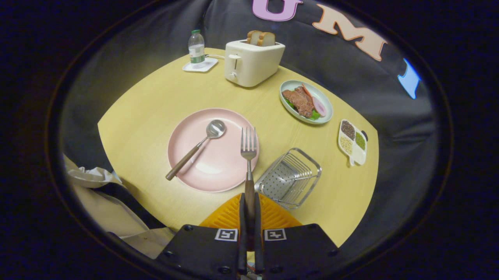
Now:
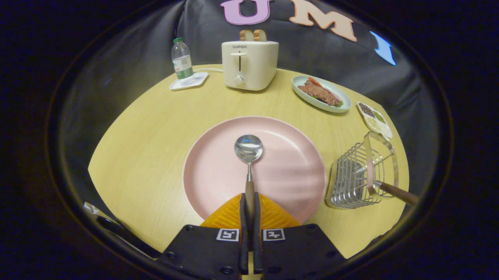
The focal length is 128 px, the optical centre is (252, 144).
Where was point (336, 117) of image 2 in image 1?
[306, 127]
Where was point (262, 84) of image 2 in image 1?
[251, 83]
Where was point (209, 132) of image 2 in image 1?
[193, 116]
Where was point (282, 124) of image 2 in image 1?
[244, 121]
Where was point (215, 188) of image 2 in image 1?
[185, 152]
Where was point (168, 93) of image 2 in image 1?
[180, 73]
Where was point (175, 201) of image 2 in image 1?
[160, 156]
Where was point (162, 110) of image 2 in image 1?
[171, 88]
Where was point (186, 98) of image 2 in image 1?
[191, 82]
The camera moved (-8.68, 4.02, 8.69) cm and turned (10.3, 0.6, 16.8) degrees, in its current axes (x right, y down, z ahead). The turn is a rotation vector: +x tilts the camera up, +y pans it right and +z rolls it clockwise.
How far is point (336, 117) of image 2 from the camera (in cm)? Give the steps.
In image 1: (306, 127)
Lens distortion: too large to triangulate
Estimated depth: about 28.3 cm
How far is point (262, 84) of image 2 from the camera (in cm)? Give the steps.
In image 1: (251, 83)
Lens distortion: too large to triangulate
Estimated depth: about 31.0 cm
